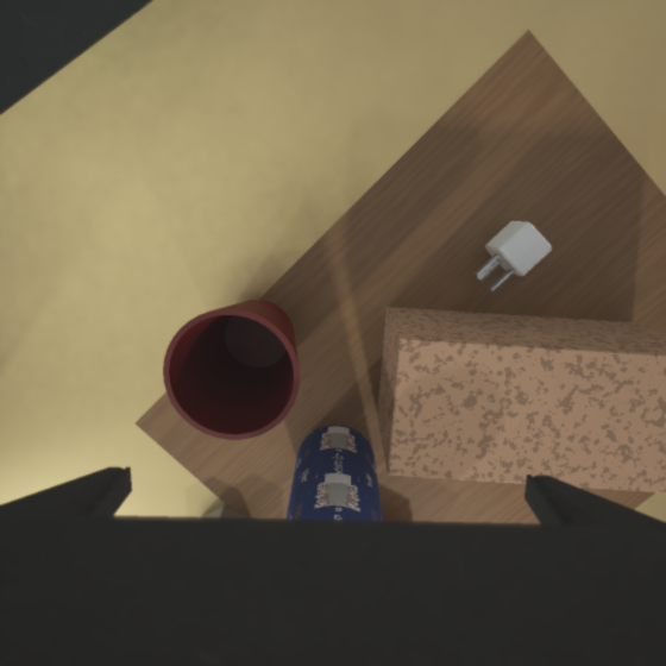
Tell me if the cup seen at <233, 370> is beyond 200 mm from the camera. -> Yep
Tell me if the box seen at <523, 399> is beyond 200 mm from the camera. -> Yep
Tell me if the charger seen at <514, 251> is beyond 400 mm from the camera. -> Nope
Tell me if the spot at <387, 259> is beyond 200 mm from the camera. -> Yep
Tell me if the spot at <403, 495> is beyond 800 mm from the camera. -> Nope
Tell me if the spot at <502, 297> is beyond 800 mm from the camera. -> Nope
